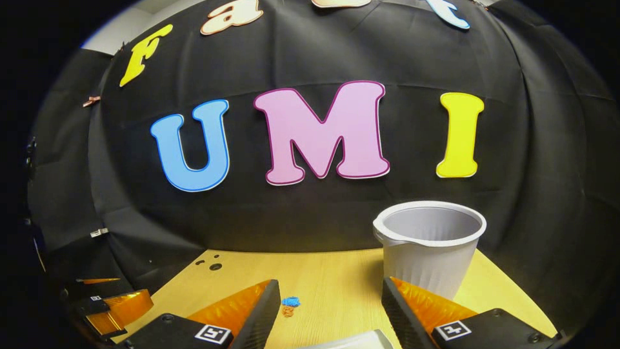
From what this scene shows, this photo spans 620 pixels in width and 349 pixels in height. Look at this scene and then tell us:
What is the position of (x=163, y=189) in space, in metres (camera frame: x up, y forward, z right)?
(-0.046, 0.628, -0.551)

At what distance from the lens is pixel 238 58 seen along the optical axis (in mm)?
502

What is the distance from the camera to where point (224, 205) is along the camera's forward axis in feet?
2.06

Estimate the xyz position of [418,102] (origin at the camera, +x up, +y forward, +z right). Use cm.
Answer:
(23.2, 47.9, 28.9)

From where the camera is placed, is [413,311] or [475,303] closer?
[413,311]

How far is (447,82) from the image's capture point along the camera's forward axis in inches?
17.60

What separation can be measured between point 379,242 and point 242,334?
0.62 metres

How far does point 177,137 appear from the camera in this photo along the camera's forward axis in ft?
1.86

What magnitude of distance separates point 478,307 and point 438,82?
26.60 inches

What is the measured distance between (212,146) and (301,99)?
0.994ft

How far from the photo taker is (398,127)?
50.4 cm

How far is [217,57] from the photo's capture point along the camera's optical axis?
1.647 ft

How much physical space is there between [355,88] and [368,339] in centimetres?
66.4

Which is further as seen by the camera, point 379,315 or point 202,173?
point 202,173

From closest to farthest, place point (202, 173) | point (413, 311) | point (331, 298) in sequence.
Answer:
point (413, 311), point (331, 298), point (202, 173)

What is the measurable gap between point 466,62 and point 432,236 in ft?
2.03

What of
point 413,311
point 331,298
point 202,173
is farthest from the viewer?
point 202,173

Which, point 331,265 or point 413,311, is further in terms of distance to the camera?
point 331,265

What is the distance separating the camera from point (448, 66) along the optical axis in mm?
431

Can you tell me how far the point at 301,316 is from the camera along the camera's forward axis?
14.47 inches

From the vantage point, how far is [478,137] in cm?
46.7

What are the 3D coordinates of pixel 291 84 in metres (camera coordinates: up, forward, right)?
(0.276, 0.510, -0.055)

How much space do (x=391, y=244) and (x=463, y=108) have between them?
50.7cm
